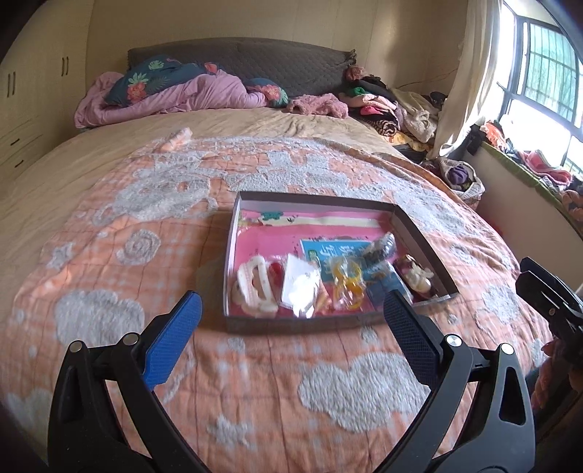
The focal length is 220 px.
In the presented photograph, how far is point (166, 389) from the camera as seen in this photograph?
5.68 inches

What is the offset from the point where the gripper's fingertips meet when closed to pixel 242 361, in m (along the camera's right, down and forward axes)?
(-0.046, 0.087, 0.053)

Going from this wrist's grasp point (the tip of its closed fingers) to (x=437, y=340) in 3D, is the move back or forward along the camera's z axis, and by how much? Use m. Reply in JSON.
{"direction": "back", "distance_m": 0.067}

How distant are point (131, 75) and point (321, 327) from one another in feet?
5.023

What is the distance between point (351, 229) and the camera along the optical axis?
0.373 meters

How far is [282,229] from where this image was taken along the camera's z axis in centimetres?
34.6

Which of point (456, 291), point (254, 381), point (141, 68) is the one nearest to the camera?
point (254, 381)

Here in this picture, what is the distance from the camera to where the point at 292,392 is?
16.8 centimetres

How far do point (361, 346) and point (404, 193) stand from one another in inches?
18.28

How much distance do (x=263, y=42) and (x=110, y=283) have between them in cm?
210.1

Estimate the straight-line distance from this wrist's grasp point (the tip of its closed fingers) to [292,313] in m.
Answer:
0.094

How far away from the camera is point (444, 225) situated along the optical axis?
17.78 inches

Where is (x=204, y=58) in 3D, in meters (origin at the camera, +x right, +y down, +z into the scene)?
(-0.734, -1.486, 1.388)

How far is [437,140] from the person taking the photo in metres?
1.376

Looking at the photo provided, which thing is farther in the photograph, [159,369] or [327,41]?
[327,41]

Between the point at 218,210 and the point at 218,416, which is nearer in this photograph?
the point at 218,416

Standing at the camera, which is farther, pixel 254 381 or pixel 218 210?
pixel 218 210

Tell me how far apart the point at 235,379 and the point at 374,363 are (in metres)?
0.144

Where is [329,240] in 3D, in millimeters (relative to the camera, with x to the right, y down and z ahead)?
(59, 13, 339)

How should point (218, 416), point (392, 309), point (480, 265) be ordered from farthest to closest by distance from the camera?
point (480, 265) > point (218, 416) > point (392, 309)

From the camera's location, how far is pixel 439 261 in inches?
11.21

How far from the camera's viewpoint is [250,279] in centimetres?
23.4

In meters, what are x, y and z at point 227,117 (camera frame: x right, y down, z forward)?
(-0.314, -0.568, 0.983)

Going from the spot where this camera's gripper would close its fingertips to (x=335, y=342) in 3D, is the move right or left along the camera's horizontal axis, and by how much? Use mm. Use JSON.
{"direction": "right", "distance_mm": 47}

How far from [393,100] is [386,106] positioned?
18.8cm

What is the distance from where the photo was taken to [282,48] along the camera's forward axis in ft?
4.809

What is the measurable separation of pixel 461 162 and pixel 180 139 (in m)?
1.844
